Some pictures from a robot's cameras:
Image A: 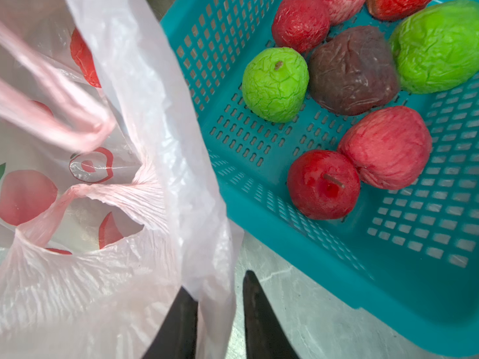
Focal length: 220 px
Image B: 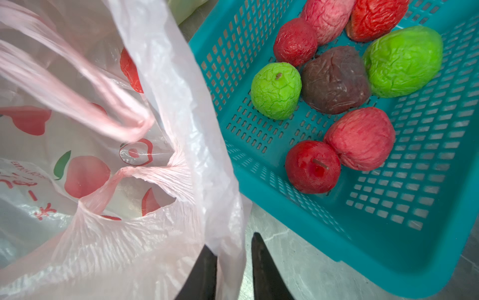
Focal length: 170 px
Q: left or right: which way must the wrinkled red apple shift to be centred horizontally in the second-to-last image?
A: Left
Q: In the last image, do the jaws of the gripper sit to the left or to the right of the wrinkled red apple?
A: Left
